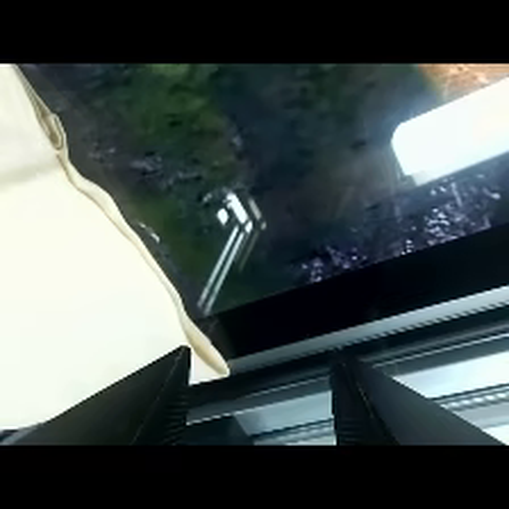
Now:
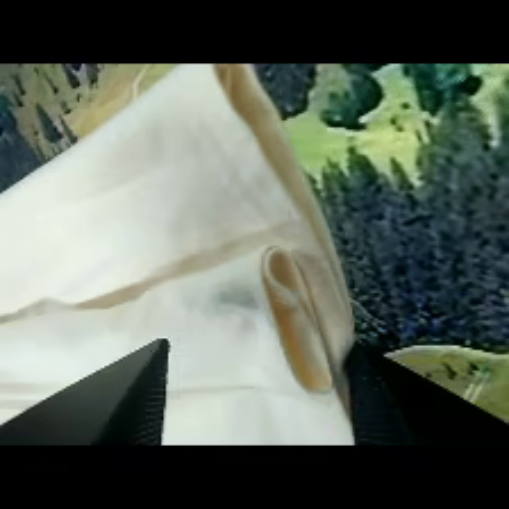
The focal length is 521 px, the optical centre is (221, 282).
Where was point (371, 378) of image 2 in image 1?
on the gripper
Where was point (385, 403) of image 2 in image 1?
on the gripper
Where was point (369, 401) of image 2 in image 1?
on the gripper
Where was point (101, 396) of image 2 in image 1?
on the gripper
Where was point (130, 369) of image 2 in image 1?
on the gripper
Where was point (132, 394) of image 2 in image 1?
on the gripper
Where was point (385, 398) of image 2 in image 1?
on the gripper
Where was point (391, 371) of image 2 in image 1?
on the gripper
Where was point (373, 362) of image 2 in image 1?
on the gripper
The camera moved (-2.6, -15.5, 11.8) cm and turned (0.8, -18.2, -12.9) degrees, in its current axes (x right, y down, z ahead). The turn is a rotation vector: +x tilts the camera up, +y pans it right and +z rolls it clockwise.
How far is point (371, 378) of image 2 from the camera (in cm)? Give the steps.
Same point in image 1: it moves with the camera, so can't triangulate
Estimated depth ≈ 15.1 cm
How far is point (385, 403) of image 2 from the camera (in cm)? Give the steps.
Same point in image 1: it moves with the camera, so can't triangulate
Estimated depth ≈ 14.2 cm
